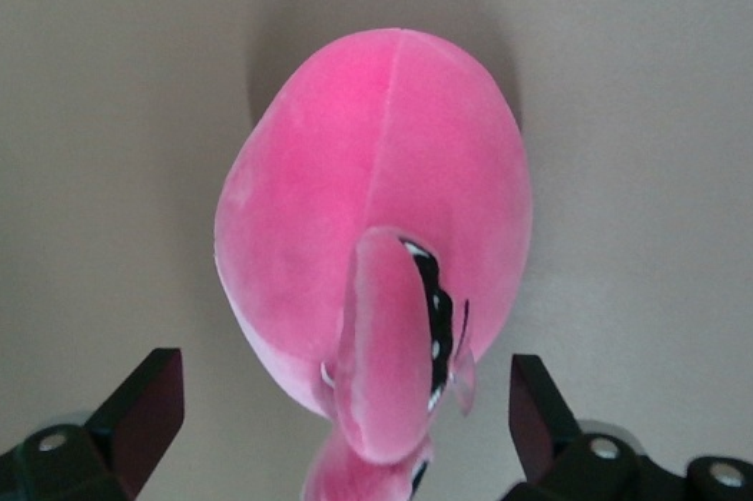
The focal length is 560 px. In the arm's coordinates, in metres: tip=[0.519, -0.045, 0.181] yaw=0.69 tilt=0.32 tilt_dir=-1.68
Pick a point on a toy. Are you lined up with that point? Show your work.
Toy: pixel (365, 186)
Going straight down, the gripper lands at: (346, 387)
Gap right in the picture: about -0.004 m
Gap up in the picture: about 0.049 m
Picture right, in the arm's axes = (cos(yaw), sin(yaw)) = (cos(0.69), sin(0.69)) = (0.771, 0.637)
Picture up, in the arm's axes = (-sin(yaw), cos(yaw)) = (-0.637, 0.771)
Move = gap right * picture right + gap up * picture up = -0.004 * (0.771, 0.637) + 0.049 * (-0.637, 0.771) = (-0.034, 0.035) m
Target = tip + move = (0.519, -0.045) + (-0.034, 0.035) = (0.485, -0.010) m
Length of the move = sqrt((-0.034)^2 + 0.035^2) = 0.049 m
Lined up (within 0.02 m)? 0.049 >= 0.02, so no
